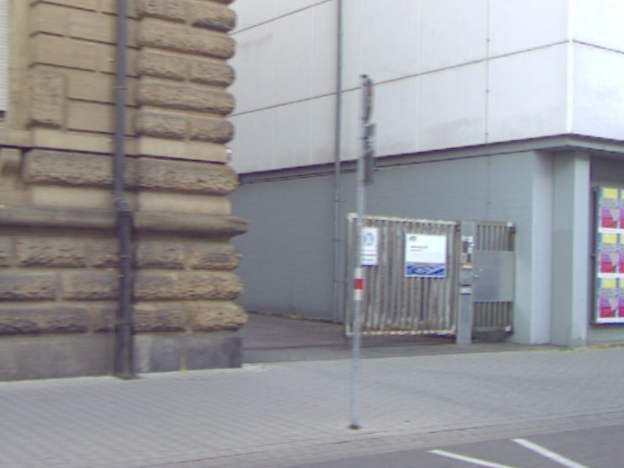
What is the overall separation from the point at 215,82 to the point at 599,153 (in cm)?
977

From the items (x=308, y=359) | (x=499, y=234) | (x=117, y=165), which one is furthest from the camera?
(x=499, y=234)

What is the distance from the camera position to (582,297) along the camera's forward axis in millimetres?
18430

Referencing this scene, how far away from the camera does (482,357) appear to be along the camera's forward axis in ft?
45.0

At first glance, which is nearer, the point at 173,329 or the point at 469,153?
the point at 173,329

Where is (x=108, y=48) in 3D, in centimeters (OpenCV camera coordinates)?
(-258, -227, 1100)

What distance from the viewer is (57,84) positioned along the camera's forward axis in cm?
1046

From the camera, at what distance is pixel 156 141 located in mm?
11243

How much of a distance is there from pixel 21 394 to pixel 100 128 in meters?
3.68

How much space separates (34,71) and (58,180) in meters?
1.29

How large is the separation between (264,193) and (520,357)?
10.5 m

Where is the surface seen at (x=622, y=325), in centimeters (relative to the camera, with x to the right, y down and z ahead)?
(615, 181, 1932)

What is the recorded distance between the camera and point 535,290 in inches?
689

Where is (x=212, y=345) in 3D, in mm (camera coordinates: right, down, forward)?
(-1327, 1417, 11623)

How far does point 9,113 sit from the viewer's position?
10.4 meters

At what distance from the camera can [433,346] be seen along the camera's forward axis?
14.9 m

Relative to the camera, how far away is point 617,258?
18936mm

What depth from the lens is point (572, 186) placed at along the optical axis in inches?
687

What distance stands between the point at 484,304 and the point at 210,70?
8.23 meters

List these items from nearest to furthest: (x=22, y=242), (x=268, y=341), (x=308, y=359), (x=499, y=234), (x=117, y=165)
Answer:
1. (x=22, y=242)
2. (x=117, y=165)
3. (x=308, y=359)
4. (x=268, y=341)
5. (x=499, y=234)

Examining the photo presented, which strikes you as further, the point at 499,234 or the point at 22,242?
the point at 499,234

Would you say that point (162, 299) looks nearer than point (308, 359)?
Yes

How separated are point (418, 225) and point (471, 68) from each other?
3904mm
